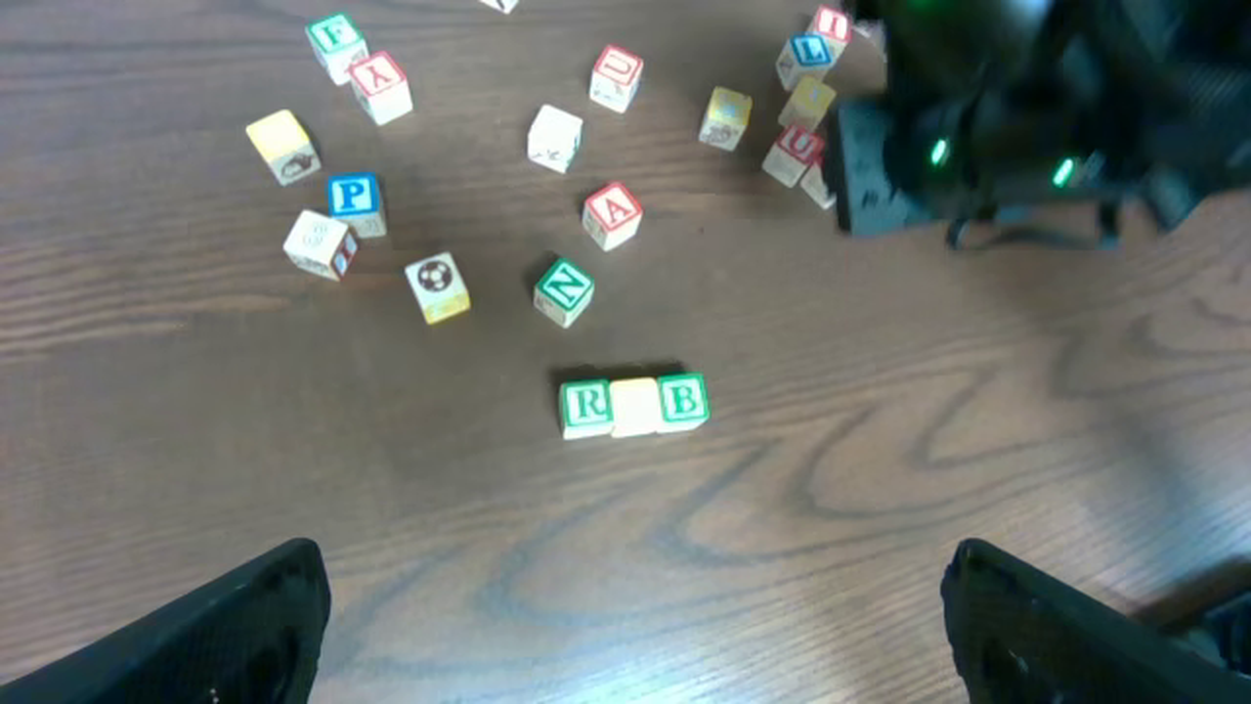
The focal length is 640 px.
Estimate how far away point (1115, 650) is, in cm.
6.1
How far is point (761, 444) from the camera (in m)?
0.434
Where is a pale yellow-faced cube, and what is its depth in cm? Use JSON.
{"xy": [728, 116], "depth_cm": 47.2}
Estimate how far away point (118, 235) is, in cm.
39.8
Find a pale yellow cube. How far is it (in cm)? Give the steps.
Pixel: (636, 392)
Edge pixels: (634, 380), (637, 435)
Apparent span = sqrt((637 - 634)^2 + (435 - 380)^2) = 55 px
Physical span ≈ 3.4 cm
Distance from the camera = focal length * physical span / apparent span = 640 * 3.4 / 55 = 39.6 cm
